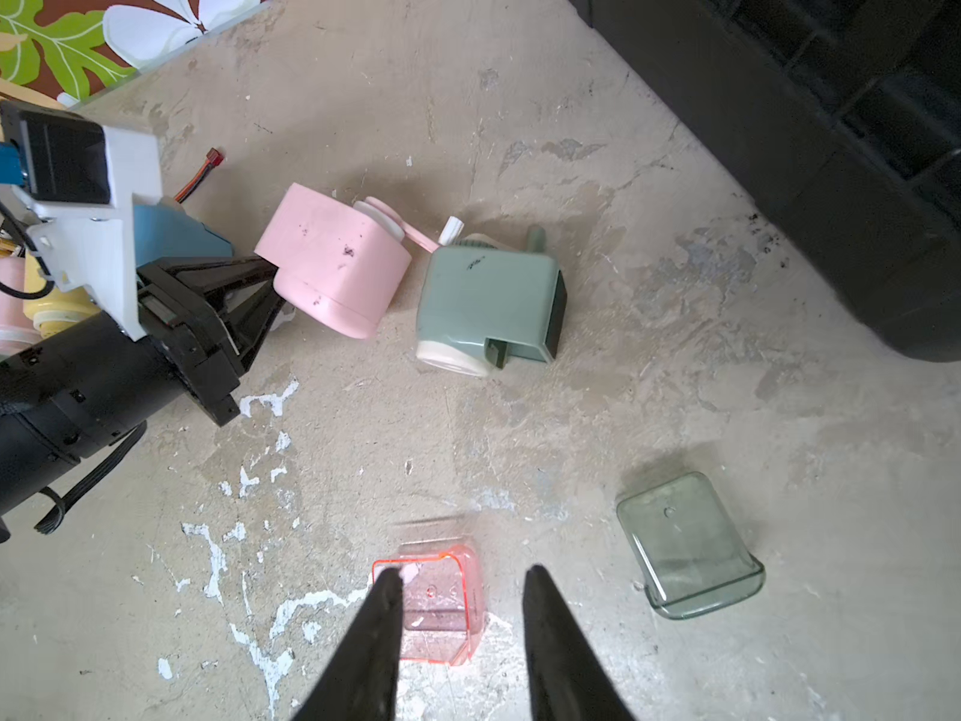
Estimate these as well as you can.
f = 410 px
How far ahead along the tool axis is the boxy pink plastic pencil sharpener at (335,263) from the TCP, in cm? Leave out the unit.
18.2
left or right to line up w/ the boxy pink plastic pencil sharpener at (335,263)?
left
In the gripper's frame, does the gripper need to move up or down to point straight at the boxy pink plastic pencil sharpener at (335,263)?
up
